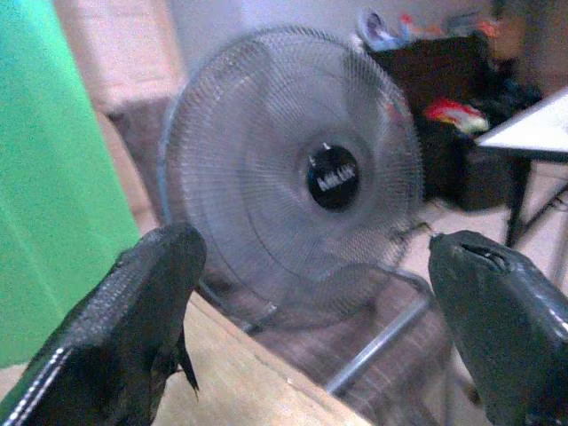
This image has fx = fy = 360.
[INFO] point x=519, y=234 range from camera (centimetres): 67.3
[INFO] larger camera distance point x=357, y=59 or point x=434, y=323: point x=434, y=323
[INFO] closest to lens, point x=159, y=369 or point x=250, y=66: point x=159, y=369
